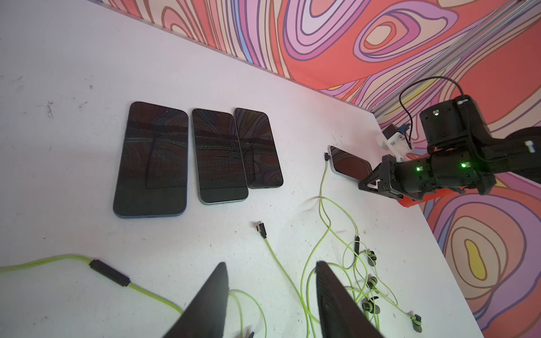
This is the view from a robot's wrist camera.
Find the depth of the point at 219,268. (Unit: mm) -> 88 millimetres
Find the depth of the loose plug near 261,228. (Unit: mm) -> 273 millimetres
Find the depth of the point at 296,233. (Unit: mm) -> 306 millimetres
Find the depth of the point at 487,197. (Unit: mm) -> 499 millimetres
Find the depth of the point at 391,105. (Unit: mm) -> 711 millimetres
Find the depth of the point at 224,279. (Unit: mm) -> 84 millimetres
